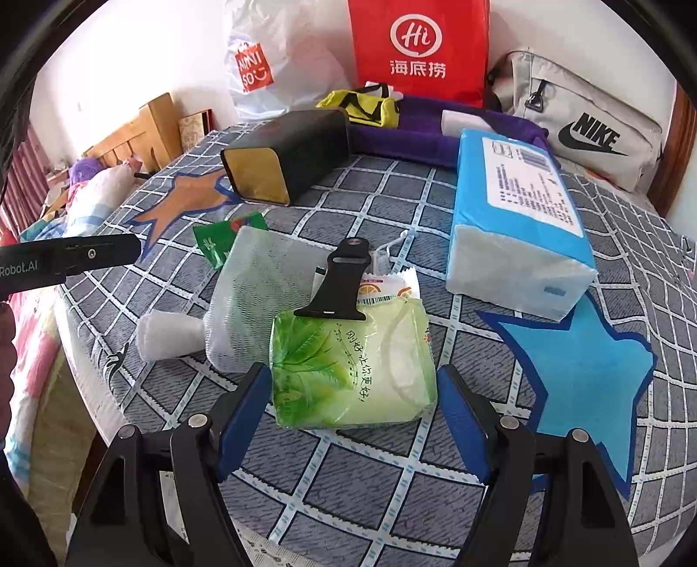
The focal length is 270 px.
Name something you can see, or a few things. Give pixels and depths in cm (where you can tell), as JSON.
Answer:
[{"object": "black strap", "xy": [338, 281], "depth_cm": 14.5}, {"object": "green tissue pack", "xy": [353, 370], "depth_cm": 11.0}, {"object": "white mesh pouch", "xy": [257, 296]}, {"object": "green sachet", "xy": [218, 240], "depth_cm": 16.0}, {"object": "big blue tissue pack", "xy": [518, 217], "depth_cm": 11.7}, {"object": "rolled white tissue", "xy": [168, 333], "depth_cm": 13.5}]

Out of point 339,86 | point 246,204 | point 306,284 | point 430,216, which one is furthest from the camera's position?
point 339,86

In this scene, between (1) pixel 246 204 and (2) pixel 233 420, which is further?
(1) pixel 246 204

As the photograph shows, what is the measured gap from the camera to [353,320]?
120mm

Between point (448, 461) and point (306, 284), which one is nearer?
point (448, 461)

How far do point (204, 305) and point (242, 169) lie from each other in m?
0.134

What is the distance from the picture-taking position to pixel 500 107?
0.329 metres

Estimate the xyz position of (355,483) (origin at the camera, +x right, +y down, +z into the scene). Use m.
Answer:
(0.001, 0.086, 0.103)

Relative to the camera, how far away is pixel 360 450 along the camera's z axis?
113 millimetres

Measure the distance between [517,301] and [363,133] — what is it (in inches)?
9.23

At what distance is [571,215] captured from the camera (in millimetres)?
118

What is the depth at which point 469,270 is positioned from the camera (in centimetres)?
13.9

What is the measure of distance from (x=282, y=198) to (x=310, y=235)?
0.189ft

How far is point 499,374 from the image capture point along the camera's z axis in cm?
12.5

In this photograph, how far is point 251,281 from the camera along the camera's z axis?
5.64 inches

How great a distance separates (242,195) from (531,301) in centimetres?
27.4

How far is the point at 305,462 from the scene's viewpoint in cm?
11.0

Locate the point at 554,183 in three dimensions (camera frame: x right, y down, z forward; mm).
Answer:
(142, -81, 139)
